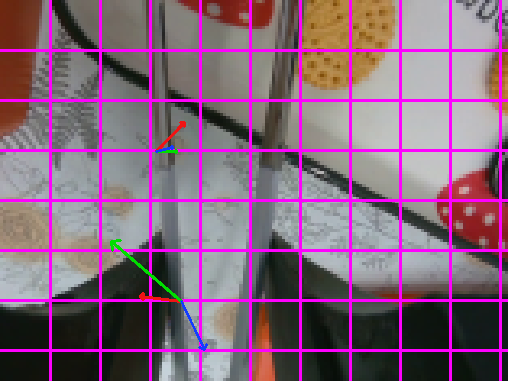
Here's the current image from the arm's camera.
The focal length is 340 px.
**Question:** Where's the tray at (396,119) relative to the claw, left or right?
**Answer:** Right

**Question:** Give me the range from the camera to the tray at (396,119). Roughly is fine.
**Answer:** Roughly 18 cm

